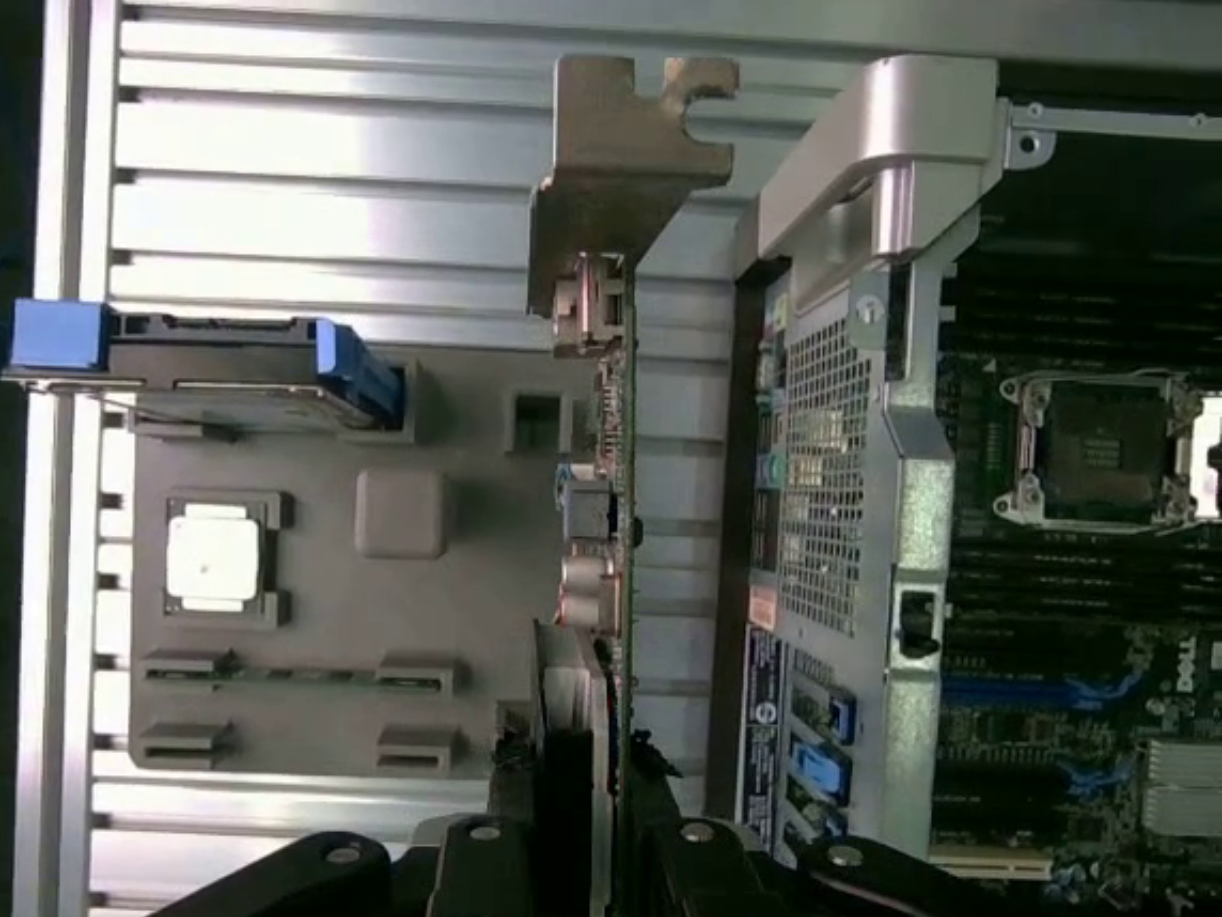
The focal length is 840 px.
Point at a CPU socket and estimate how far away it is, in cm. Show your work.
Position in the image: (1105, 439)
Edge pixels: (1021, 446), (1193, 456)
Size in the image = sqrt((1193 - 1021)**2 + (456 - 446)**2) = 172 px
Actual size ~ 8.1 cm
Depth = focal length * actual size / size in the image = 840 * 8.1 / 172 = 39.6 cm
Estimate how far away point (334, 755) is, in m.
0.410
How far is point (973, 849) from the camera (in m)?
0.398
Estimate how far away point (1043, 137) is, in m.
0.250
